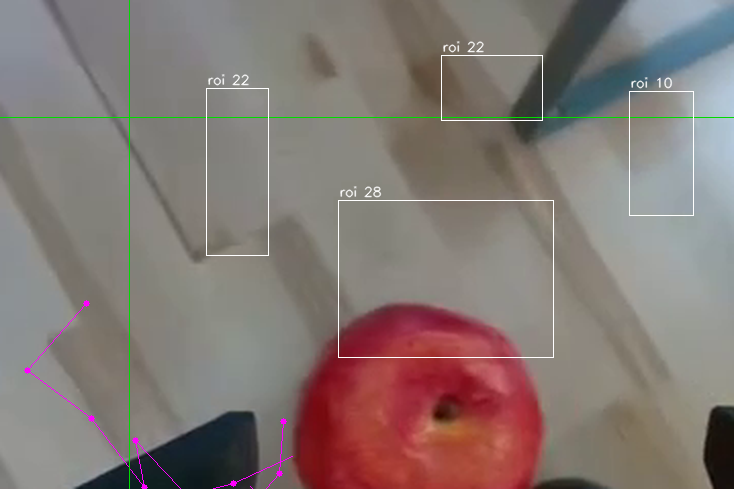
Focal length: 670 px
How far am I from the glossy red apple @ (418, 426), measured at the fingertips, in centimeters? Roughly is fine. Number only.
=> 8
